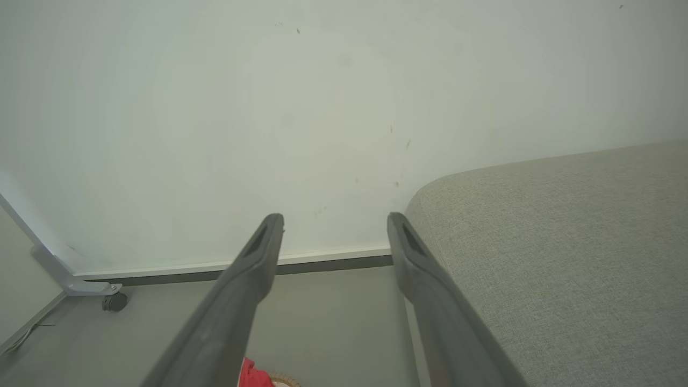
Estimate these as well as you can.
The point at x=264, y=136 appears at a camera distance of 22.1 in.
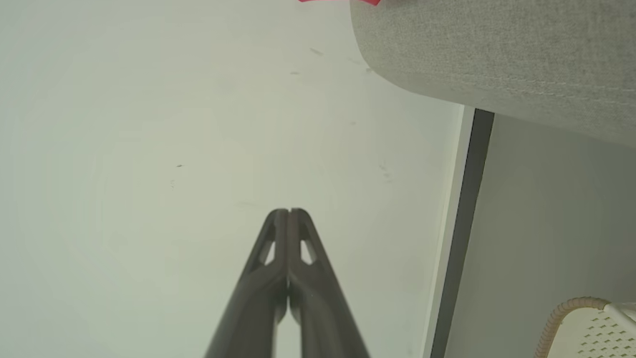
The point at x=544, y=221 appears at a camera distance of 22.7 in.
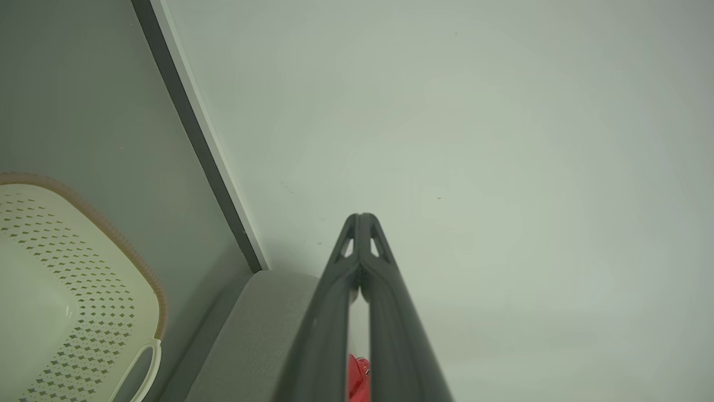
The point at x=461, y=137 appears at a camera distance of 22.7 in.
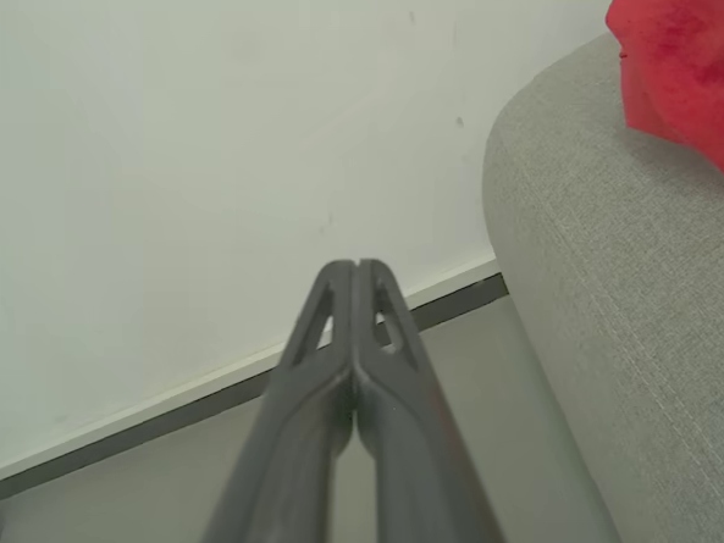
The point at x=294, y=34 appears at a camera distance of 22.2 in.
